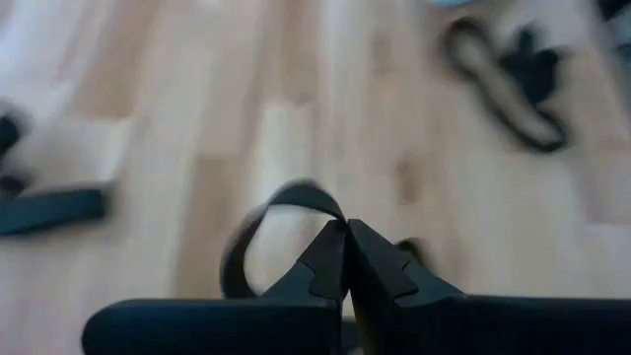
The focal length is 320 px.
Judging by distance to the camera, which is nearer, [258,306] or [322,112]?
[258,306]

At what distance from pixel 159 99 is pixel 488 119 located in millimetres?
261

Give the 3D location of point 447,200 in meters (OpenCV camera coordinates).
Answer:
(0.095, 0.015, 0.235)

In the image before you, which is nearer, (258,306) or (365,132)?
(258,306)

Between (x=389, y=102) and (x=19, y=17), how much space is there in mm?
271

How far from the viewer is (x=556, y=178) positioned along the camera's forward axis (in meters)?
0.26

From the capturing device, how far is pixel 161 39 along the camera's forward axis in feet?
0.77

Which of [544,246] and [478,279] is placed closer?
[478,279]

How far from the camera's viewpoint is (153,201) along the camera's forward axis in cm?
19.2

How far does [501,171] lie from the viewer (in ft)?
0.83

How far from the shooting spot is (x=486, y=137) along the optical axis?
264 mm

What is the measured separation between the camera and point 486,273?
0.720 ft

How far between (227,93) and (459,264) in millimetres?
203

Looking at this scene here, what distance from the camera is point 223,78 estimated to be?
23.4 cm

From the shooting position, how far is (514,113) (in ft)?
0.92

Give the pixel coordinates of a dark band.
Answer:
(236, 264)

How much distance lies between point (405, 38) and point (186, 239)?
0.25 metres

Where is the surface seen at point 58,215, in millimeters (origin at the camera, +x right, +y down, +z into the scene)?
(-137, 19, 167)
